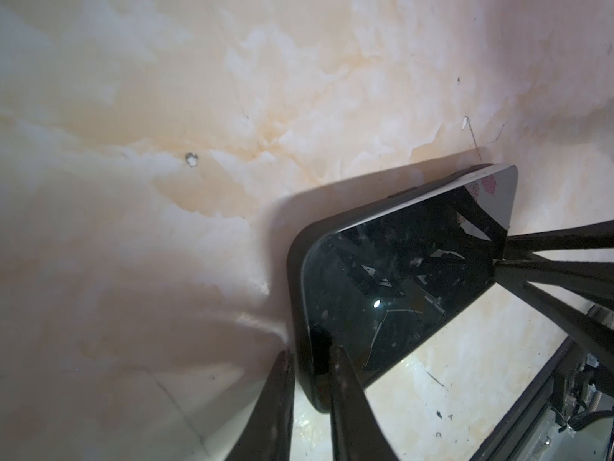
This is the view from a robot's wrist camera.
<question>Which of these is closer to the viewer: point (152, 346) or point (572, 34)?</question>
<answer>Point (152, 346).</answer>
<question>Distance, point (437, 369) to point (572, 34) in mm?</question>
<answer>270 mm.</answer>
<question>300 mm — is point (479, 24) closer than that to the camera?</question>
<answer>Yes.</answer>
<question>ok so point (392, 122) and point (485, 345), which one is further away from the camera in this shot</question>
<answer>Point (485, 345).</answer>
<question>Taking point (243, 117) as the closer one, how much farther is point (437, 369) in mm?</question>
<answer>82 mm.</answer>
